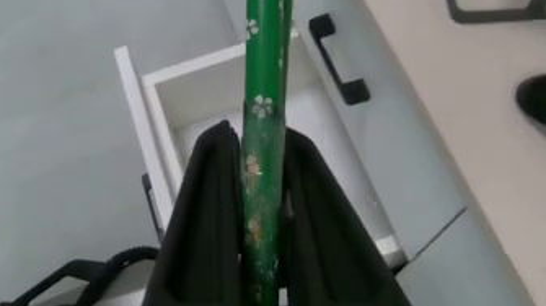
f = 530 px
**Question:** the depth at the drawer at pixel column 204, row 108? Don't use digits.
**Answer:** Seven hundred eighty-eight millimetres

**Question:** Say the depth of the spot at column 22, row 13. Don't use digits.
**Answer:** One thousand three hundred seventy-one millimetres

**Question:** From the camera, how far is the spot at column 13, row 15? Don't use digits.
**Answer:** One thousand three hundred seventy-one millimetres

**Question:** Tell me how far into the scene the spot at column 344, row 145 sits, measured from the camera. Don't use digits.
**Answer:** Seven hundred ninety-two millimetres

**Question:** From where this photo was taken, how far away is the spot at column 149, row 5? Don't use digits.
**Answer:** One thousand three hundred forty-two millimetres

**Question:** Checking: how far is the spot at column 493, row 271 from my camera right now? Don't use digits.
**Answer:** Three hundred seventy-seven millimetres

**Question:** Is the spot at column 160, row 77 or is the spot at column 377, row 8 the farther one from the camera?
**Answer:** The spot at column 160, row 77

